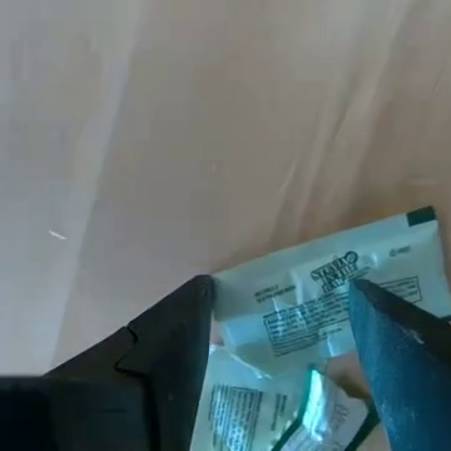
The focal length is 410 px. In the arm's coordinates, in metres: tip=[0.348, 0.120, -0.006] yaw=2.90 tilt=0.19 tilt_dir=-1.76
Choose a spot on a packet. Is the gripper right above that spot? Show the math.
Packet: at (281, 313)
Where the gripper would land: (289, 300)
Gap right in the image ≈ -0.003 m
Gap up in the image ≈ -0.001 m
Image right, in the arm's axes = (cos(yaw), sin(yaw)) = (cos(2.90), sin(2.90)) = (-0.971, 0.239)
Image up, in the arm's axes = (-sin(yaw), cos(yaw)) = (-0.239, -0.971)
Move = gap right × image right + gap up × image up = -0.003 × (-0.971, 0.239) + (-0.001) × (-0.239, -0.971) = (0.003, 0.000) m
New position = tip + move = (0.348, 0.120) + (0.003, 0.000) = (0.351, 0.120) m
Distance to move = √(0.003² + 0.000²) = 0.003 m
Lined up (within 0.02 m)? 0.003 < 0.02, so yes
